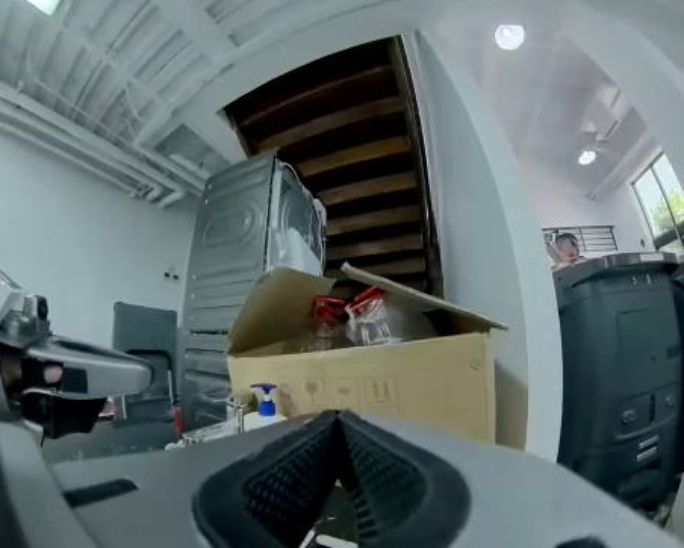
distance from camera to the spot at pixel (379, 230)?
205.1 cm
Please report the distance between the lens and the spot at pixel (177, 168).
174.3 cm
How far does the camera sit from the spot at pixel (530, 335)?
44.1 cm
Is the spot at pixel (492, 132) located more distant from the camera compared to the spot at pixel (418, 111)? Yes or no?
no
What is the depth value of the spot at pixel (233, 241)?
92.2 cm
Can you measure the spot at pixel (492, 132) to the spot at pixel (230, 314)?
112.2 cm
How far from the camera would you say the spot at pixel (230, 314) is?
82.6 cm
dist the spot at pixel (530, 335) to the spot at pixel (177, 168)?
259.1 cm
